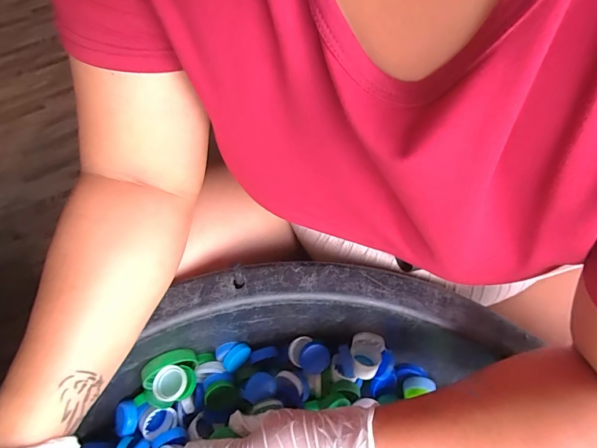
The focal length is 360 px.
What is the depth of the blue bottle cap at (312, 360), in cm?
36.9
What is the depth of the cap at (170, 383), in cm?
34.8
